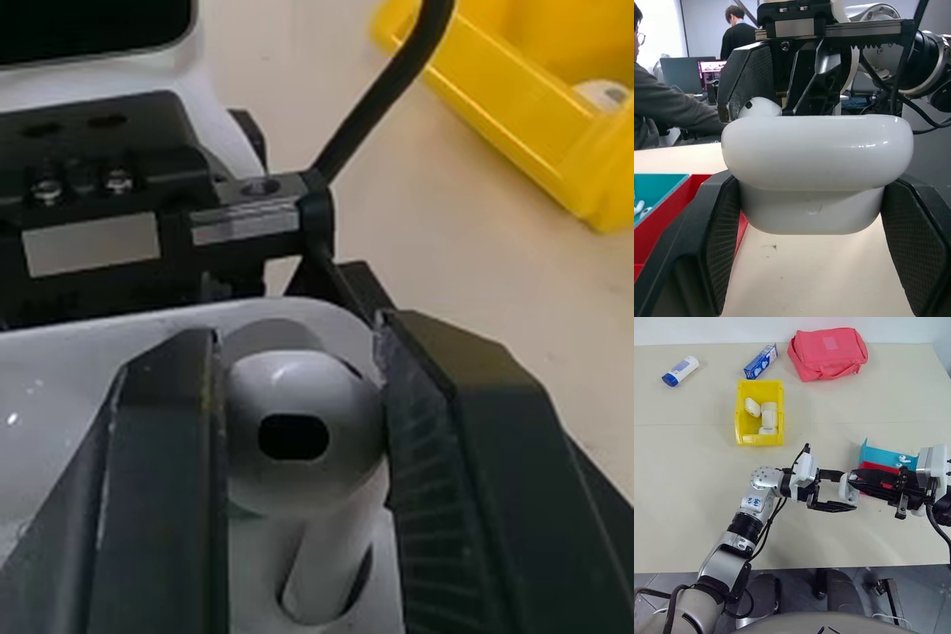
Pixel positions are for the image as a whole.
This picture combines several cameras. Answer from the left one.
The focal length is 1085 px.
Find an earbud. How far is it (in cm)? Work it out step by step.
Pixel: (311, 486)
Opposite edges: (305, 352), (305, 513)
Size in pixels = 513 − 352 = 161 px
Physical size ≈ 1.4 cm
Depth = focal length × physical size / size in pixels = 1085 × 1.4 / 161 = 9.4 cm
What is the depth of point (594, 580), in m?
0.064
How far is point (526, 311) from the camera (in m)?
0.325
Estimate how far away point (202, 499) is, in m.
0.069
